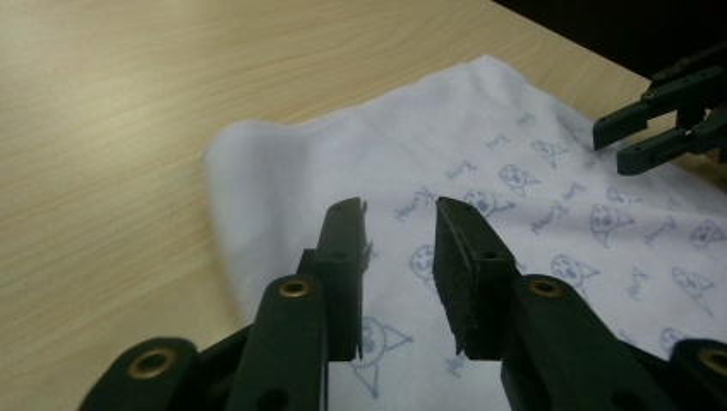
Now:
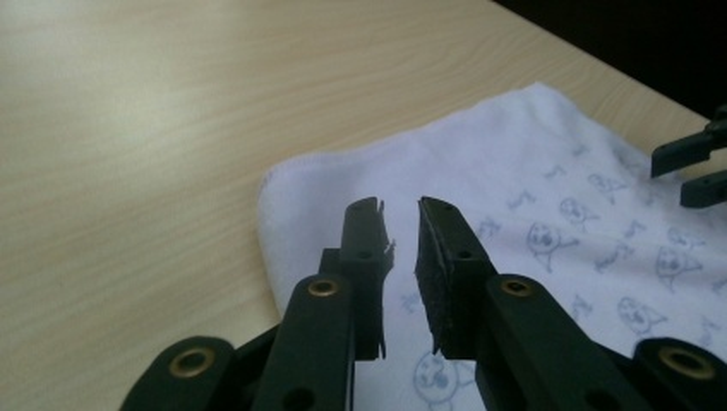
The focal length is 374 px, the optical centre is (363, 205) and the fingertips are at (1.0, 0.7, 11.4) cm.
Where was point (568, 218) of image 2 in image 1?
[508, 183]
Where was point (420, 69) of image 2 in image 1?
[366, 47]
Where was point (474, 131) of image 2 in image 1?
[416, 105]
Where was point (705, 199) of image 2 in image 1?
[639, 164]
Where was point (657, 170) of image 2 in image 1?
[601, 142]
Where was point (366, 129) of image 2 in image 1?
[305, 108]
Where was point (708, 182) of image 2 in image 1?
[640, 149]
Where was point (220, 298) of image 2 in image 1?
[167, 271]
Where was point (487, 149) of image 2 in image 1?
[429, 122]
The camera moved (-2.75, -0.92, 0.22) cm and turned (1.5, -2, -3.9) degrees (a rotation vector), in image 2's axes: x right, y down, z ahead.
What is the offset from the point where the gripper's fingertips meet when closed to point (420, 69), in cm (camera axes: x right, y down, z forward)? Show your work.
Match in image 1: (366, 47)
Lens distortion: small
Without the rotation = (366, 47) rotated by (-1.5, 2, 3.9) degrees = (389, 59)
Disparity in x = 389 - 420 = -31 px
Pixels from centre = 389 - 363 = 26 px
Depth = (focal length * move right - pixels from centre * move ahead) / disparity = (374 * (-2.75) - 26 * 0.22) / (-31) = (-1028.5 - 5.72) / (-31) = -1034.22 / (-31) = 33.4 cm
Right of the camera ~ 5.2 cm
Down from the camera ~ -12.3 cm
Offset = (right, down, depth) - fingertips = (5.2, -12.3, 33.4) - (1.0, 0.7, 11.4) = (4.2, -13.0, 22.0) cm
Between the fingers? no
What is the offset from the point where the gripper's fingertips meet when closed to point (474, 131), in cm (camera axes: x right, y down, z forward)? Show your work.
Match in image 1: (416, 105)
Lens distortion: small
Without the rotation = (416, 105) rotated by (-1.5, 2, 3.9) degrees = (435, 119)
Disparity in x = 435 - 474 = -39 px
Pixels from centre = 435 - 363 = 72 px
Depth = (focal length * move right - pixels from centre * move ahead) / disparity = (374 * (-2.75) - 72 * 0.22) / (-39) = (-1028.5 - 15.84) / (-39) = -1044.34 / (-39) = 26.8 cm
Right of the camera = (x - centre x) * depth / focal length = (474 - 363) * 26.8 / 374 = 8.0 cm
Down from the camera = (y - centre y) * depth / focal length = (131 - 205) * 26.8 / 374 = -5.3 cm
Offset = (right, down, depth) - fingertips = (8.0, -5.3, 26.8) - (1.0, 0.7, 11.4) = (7.0, -6.0, 15.4) cm
Between the fingers? no
